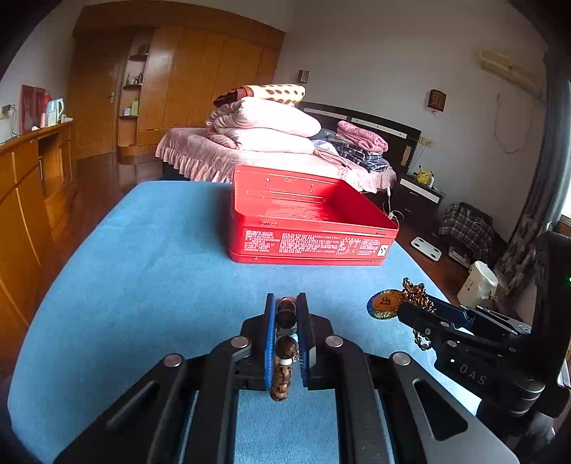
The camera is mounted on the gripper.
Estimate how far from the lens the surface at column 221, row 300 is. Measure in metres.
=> 0.217m.
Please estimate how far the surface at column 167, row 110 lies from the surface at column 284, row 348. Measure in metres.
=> Just about 3.561m.
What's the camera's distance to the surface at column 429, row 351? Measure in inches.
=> Maybe 7.8in.
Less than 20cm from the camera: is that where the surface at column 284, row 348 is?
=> yep
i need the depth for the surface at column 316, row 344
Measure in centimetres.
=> About 7.3cm from the camera.
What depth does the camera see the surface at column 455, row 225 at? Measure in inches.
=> The camera is 67.3in from the surface at column 455, row 225.
